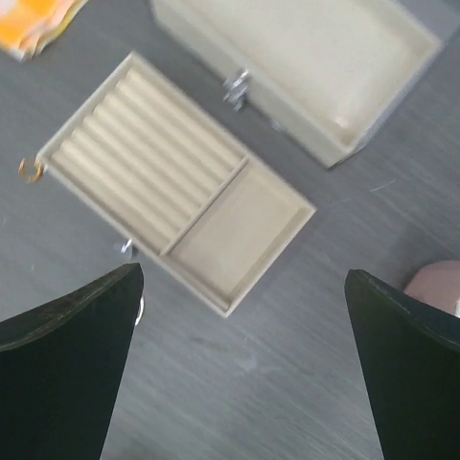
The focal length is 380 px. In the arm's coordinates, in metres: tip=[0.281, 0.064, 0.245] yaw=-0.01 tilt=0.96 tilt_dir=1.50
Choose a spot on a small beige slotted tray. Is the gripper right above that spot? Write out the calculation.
Small beige slotted tray: at (156, 167)
Going straight down, the gripper lands at: (225, 267)
Gap right in the image ≈ -0.068 m
Gap up in the image ≈ 0.094 m
Image right, in the arm's axes = (cos(yaw), sin(yaw)) = (cos(-0.01), sin(-0.01)) = (1.000, -0.010)
Image up, in the arm's axes = (-sin(yaw), cos(yaw)) = (0.010, 1.000)
Move = gap right · image right + gap up · image up = -0.068 · (1.000, -0.010) + 0.094 · (0.010, 1.000) = (-0.067, 0.095) m
Target = tip + move = (0.281, 0.064) + (-0.067, 0.095) = (0.214, 0.159) m
Distance to move = √((-0.067)² + 0.095²) = 0.116 m
Lined up (within 0.02 m)? 0.116 ≥ 0.02, so no
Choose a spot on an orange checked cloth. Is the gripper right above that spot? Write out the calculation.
Orange checked cloth: at (22, 26)
Going straight down, the gripper lands at: (225, 267)
Gap right in the image ≈ -0.197 m
Gap up in the image ≈ 0.227 m
Image right, in the arm's axes = (cos(yaw), sin(yaw)) = (cos(-0.01), sin(-0.01)) = (1.000, -0.010)
Image up, in the arm's axes = (-sin(yaw), cos(yaw)) = (0.010, 1.000)
Move = gap right · image right + gap up · image up = -0.197 · (1.000, -0.010) + 0.227 · (0.010, 1.000) = (-0.195, 0.229) m
Target = tip + move = (0.281, 0.064) + (-0.195, 0.229) = (0.086, 0.293) m
Distance to move = √((-0.195)² + 0.229²) = 0.301 m
Lined up (within 0.02 m)? 0.301 ≥ 0.02, so no
